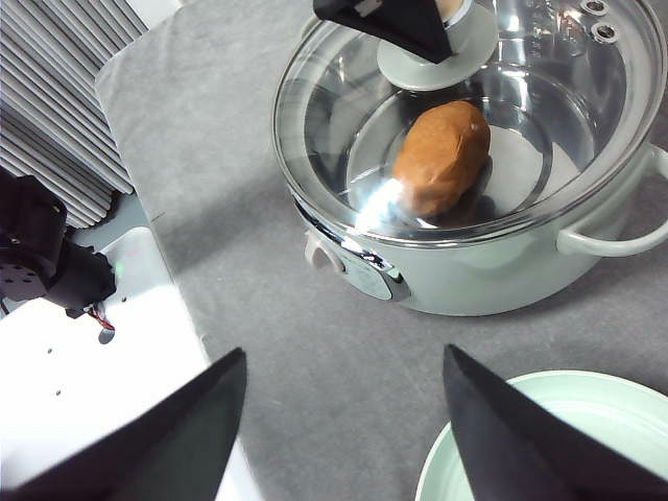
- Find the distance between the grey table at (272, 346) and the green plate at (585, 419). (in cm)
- 24.4 cm.
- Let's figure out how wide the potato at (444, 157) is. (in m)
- 0.065 m.
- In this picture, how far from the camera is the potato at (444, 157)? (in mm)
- 320 mm.
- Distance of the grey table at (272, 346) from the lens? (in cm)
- 41.3 cm.
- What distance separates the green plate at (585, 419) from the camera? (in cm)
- 31.2 cm.
